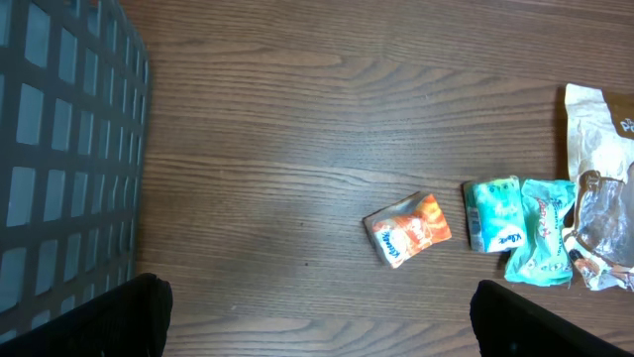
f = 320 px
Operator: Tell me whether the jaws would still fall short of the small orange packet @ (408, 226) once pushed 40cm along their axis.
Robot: No.
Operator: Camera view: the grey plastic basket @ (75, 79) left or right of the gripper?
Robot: For the grey plastic basket @ (75, 79), it's left.
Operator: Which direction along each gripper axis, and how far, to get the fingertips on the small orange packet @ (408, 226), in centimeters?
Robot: In the end effector's own frame, reaching the small orange packet @ (408, 226) takes a move of 8.9cm to the right, 10.9cm down and 19.3cm forward.
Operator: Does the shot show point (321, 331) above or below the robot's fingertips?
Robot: In the shot, point (321, 331) is below the robot's fingertips.
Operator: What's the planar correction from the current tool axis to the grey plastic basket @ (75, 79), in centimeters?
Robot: It's 13.3cm to the left and 4.4cm up in the gripper's frame.
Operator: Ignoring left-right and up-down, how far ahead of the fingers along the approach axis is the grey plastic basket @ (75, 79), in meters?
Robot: Something like 0.109m.
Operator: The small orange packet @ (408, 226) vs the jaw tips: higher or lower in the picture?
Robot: The small orange packet @ (408, 226) is higher in the picture.
